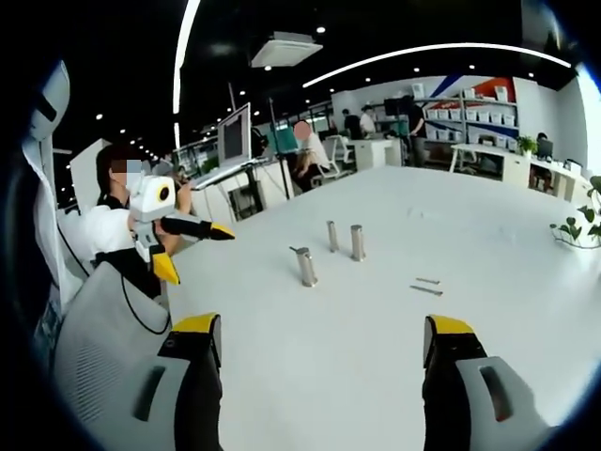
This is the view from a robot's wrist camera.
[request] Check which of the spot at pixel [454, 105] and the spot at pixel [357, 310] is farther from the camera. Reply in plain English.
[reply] Checking the spot at pixel [454, 105] against the spot at pixel [357, 310], the farther from the camera turns out to be the spot at pixel [454, 105].
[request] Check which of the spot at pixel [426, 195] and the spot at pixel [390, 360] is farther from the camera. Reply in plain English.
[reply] Checking the spot at pixel [426, 195] against the spot at pixel [390, 360], the farther from the camera turns out to be the spot at pixel [426, 195].
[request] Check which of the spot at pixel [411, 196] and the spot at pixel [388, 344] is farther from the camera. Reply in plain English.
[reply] Checking the spot at pixel [411, 196] against the spot at pixel [388, 344], the farther from the camera turns out to be the spot at pixel [411, 196].
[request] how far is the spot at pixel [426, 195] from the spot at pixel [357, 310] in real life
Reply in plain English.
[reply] The 3D distance between the spot at pixel [357, 310] and the spot at pixel [426, 195] comes to 504 mm.
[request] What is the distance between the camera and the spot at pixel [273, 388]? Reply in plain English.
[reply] The spot at pixel [273, 388] sits 163 mm from the camera.
